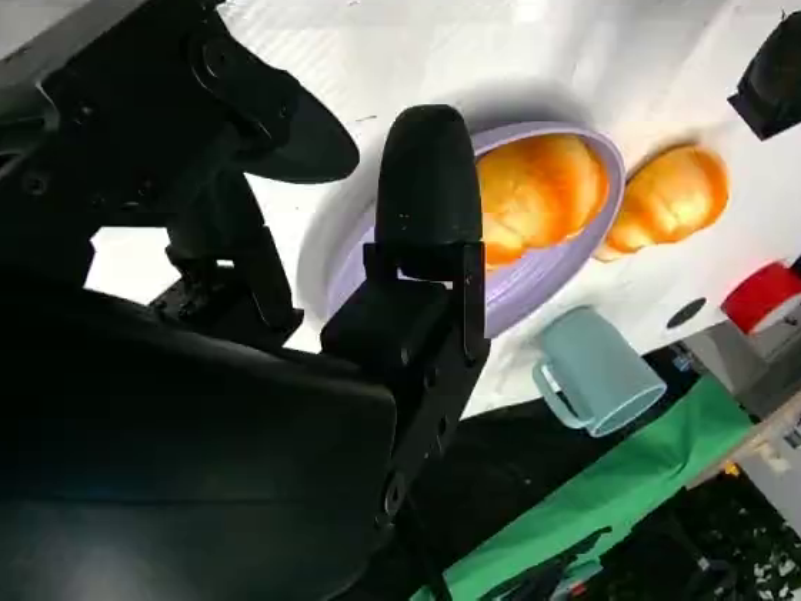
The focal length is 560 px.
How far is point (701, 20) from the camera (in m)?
0.291
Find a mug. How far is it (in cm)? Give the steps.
Location: (588, 364)
Edges: (545, 328), (630, 421)
Size in the image = √((630 − 545)² + (421 − 328)²) = 126 px
True size ≈ 11.2 cm
Depth = focal length × true size / size in the image = 560 × 11.2 / 126 = 49.8 cm
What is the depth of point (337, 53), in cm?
20.8
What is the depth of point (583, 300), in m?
0.495
